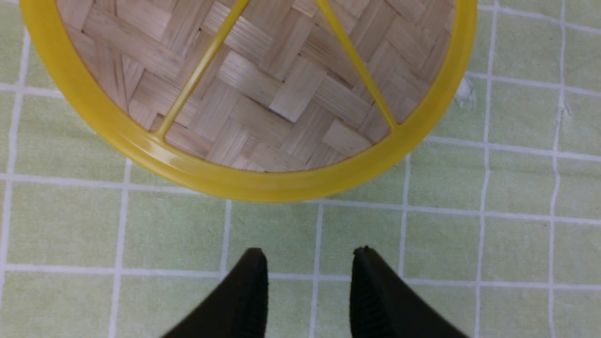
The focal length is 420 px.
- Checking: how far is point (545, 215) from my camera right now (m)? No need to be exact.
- 0.25 m
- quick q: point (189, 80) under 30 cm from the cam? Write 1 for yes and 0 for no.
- 1
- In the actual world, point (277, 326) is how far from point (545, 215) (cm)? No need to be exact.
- 17 cm
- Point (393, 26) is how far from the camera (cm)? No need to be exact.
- 20 cm
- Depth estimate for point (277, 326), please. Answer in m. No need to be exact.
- 0.21 m
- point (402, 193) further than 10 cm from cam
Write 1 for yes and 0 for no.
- 1
